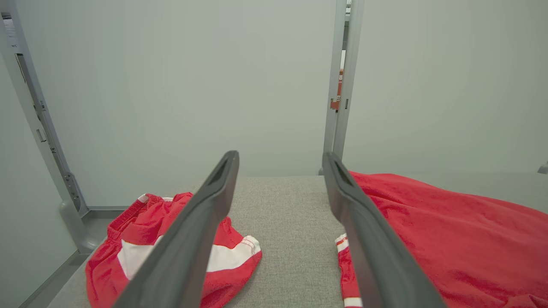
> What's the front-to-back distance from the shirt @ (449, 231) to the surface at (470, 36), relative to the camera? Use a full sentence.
The depth of the surface at (470, 36) exceeds that of the shirt @ (449, 231) by 14.9 inches.
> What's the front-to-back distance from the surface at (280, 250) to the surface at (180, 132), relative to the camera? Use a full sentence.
The depth of the surface at (180, 132) exceeds that of the surface at (280, 250) by 17.3 inches.
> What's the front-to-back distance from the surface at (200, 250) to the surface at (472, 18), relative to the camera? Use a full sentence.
The depth of the surface at (472, 18) exceeds that of the surface at (200, 250) by 21.9 inches.
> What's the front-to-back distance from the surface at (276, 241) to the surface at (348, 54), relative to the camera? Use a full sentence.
The depth of the surface at (348, 54) exceeds that of the surface at (276, 241) by 14.1 inches.
